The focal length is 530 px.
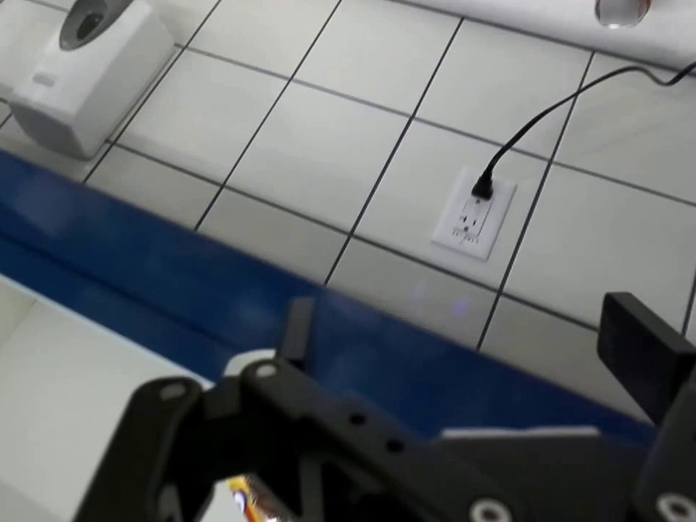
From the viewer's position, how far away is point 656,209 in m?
0.62

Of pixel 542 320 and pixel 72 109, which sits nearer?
pixel 542 320

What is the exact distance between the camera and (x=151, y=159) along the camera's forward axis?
0.74 m

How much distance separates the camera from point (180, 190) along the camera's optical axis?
0.71m

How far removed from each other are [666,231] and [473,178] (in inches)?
9.03

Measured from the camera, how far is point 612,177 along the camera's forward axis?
2.132ft

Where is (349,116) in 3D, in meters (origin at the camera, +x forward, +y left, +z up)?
(0.733, -0.003, 0.199)

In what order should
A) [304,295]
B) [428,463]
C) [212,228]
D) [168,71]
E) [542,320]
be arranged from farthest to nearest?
[168,71] → [212,228] → [542,320] → [304,295] → [428,463]

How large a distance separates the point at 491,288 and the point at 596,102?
30.8 centimetres

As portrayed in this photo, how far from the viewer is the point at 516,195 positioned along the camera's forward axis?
2.137 feet

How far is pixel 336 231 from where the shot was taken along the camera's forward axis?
0.66 meters

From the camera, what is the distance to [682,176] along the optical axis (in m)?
0.64

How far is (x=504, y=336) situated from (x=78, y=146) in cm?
59.6

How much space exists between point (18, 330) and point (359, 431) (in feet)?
2.33

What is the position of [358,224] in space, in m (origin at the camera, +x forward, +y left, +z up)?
(0.657, -0.013, 0.045)

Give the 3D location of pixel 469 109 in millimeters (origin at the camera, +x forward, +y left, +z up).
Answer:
(717, -164, 205)

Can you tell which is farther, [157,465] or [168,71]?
[168,71]

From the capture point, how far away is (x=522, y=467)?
0.09 metres

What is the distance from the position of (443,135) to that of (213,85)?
34.8 centimetres

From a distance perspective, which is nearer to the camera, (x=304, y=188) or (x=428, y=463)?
(x=428, y=463)

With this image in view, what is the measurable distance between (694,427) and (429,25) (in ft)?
2.63

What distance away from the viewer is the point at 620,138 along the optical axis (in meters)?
0.67

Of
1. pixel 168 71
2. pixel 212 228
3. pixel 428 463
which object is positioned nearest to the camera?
pixel 428 463
